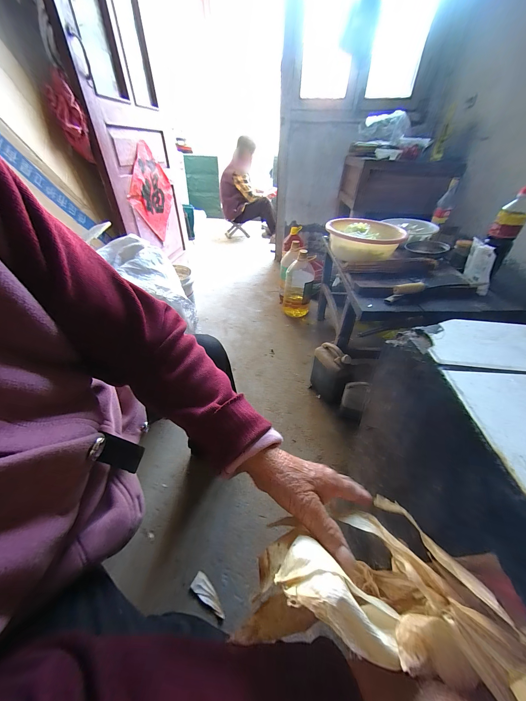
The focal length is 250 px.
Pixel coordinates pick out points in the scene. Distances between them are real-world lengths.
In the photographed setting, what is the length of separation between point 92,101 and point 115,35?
19.13 inches

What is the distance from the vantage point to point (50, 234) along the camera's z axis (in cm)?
16.9

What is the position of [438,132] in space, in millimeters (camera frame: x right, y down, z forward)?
(1114, -1380, 1579)

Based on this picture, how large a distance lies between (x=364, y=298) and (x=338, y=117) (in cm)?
168.8

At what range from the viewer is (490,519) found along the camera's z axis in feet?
0.572

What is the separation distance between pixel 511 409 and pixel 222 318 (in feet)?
4.508

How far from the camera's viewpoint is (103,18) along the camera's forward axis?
1.224 m

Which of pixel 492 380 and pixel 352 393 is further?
pixel 352 393

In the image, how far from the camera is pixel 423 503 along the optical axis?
0.849 feet

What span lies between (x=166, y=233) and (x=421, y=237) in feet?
5.469

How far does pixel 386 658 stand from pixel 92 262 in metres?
0.369

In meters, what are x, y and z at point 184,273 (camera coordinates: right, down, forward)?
(-0.454, -0.445, 1.427)

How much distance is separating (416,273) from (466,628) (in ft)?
2.892

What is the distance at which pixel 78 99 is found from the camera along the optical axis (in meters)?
1.106

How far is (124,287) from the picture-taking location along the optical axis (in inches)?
9.27

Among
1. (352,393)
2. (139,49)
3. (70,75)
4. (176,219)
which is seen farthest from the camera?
(176,219)

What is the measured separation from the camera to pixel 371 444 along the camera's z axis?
1.271 feet

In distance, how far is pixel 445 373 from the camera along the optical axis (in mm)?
233

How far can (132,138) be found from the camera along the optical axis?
1445 mm

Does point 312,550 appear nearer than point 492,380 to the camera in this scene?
Yes

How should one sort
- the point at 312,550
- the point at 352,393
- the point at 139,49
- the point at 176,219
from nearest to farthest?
1. the point at 312,550
2. the point at 352,393
3. the point at 139,49
4. the point at 176,219

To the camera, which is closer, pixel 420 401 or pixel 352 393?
pixel 420 401

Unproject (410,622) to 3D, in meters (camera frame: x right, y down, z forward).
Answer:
(0.115, 0.213, 0.189)
